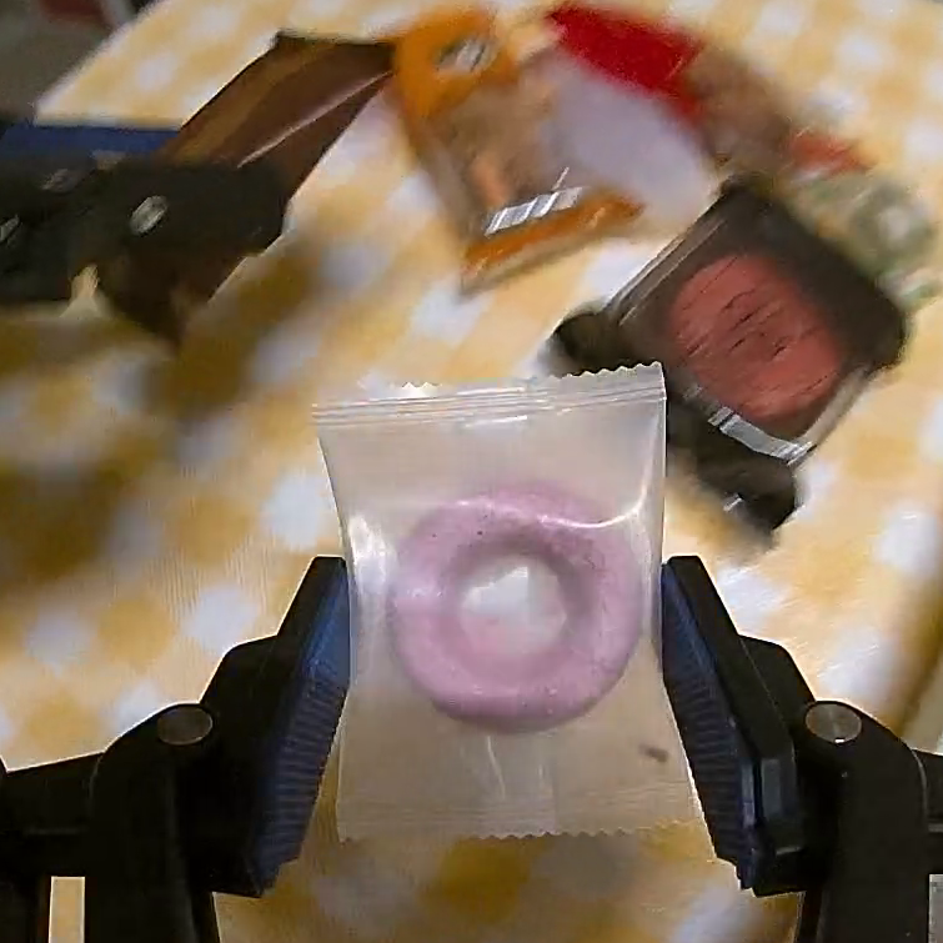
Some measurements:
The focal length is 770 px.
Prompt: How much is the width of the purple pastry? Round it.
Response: 4 cm

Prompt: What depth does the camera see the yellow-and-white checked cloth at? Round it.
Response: 21 cm

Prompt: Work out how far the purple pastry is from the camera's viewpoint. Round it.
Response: 10 cm

